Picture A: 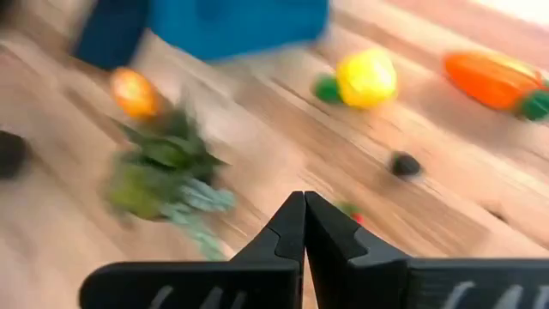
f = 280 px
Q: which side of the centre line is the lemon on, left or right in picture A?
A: Right
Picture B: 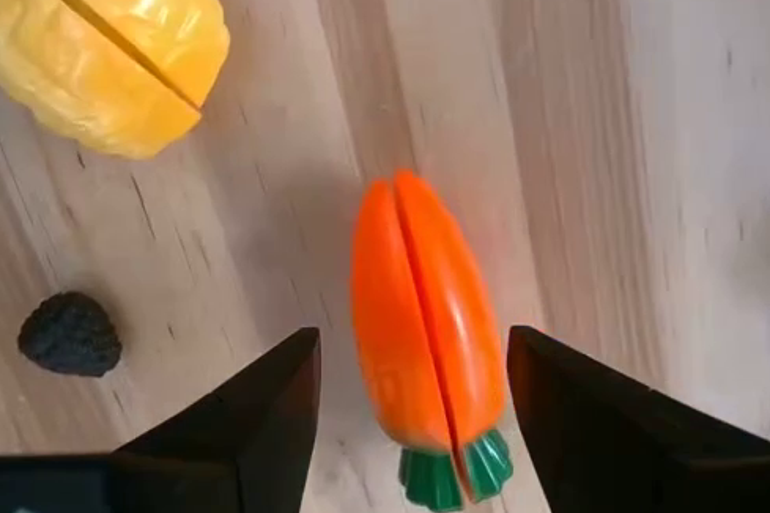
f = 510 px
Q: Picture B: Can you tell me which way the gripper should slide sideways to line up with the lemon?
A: Left
